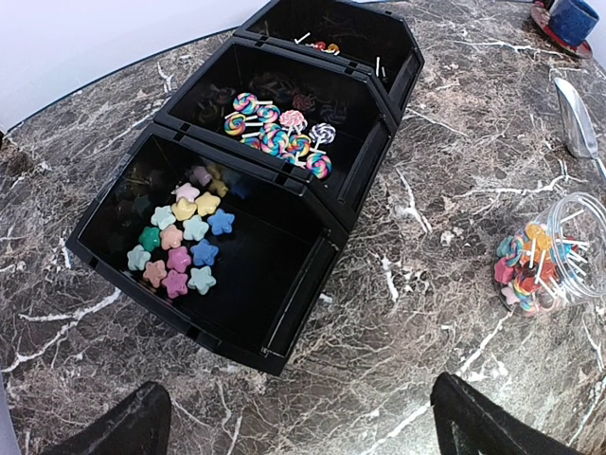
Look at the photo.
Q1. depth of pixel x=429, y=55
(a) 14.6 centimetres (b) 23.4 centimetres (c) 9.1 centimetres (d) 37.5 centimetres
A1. d

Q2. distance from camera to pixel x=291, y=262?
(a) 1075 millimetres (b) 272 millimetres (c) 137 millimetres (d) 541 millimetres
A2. b

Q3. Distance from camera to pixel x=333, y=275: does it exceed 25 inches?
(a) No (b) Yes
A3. a

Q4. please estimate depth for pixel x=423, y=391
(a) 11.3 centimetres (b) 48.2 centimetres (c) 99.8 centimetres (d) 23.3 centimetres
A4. d

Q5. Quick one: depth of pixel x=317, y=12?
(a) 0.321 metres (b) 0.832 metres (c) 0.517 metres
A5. a

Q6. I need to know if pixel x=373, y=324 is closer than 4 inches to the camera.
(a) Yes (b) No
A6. b

